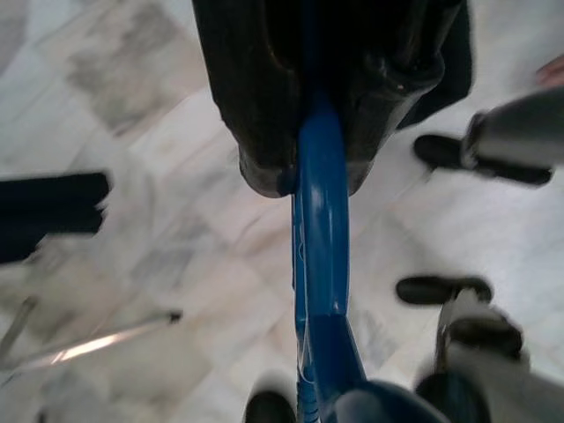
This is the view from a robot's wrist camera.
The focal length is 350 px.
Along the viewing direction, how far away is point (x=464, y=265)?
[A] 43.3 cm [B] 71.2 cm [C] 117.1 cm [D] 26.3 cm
[B]
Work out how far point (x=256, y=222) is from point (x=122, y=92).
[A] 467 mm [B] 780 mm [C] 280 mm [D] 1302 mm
[A]
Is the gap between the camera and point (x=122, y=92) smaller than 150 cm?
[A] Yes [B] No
[A]
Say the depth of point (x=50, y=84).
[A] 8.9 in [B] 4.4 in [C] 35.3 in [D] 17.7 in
[C]
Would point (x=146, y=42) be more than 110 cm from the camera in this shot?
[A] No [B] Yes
[A]
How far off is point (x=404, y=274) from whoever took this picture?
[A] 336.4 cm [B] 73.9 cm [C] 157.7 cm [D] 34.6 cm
[B]
